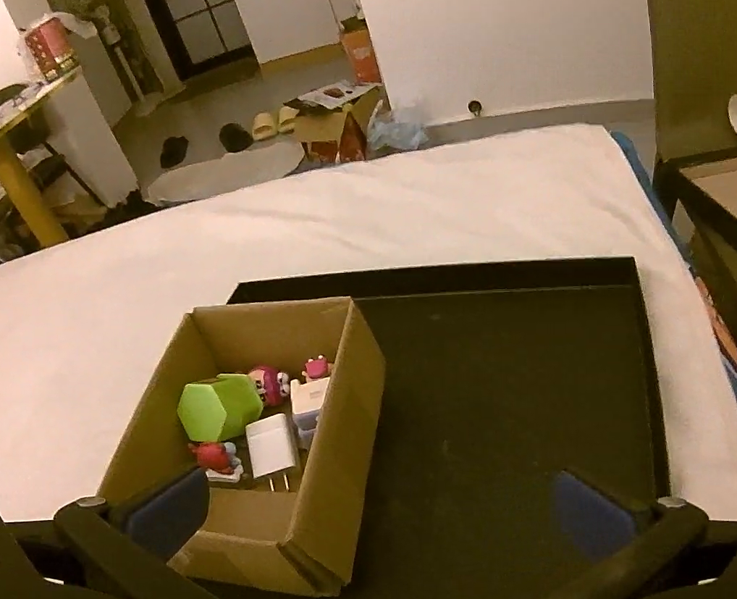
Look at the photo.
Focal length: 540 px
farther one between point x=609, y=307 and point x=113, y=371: Point x=113, y=371.
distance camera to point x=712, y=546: 69mm.
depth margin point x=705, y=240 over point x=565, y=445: 157mm.
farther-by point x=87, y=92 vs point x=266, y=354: 1397mm.
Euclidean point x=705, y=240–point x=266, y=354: 496mm.
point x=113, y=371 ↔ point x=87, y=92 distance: 1775mm.
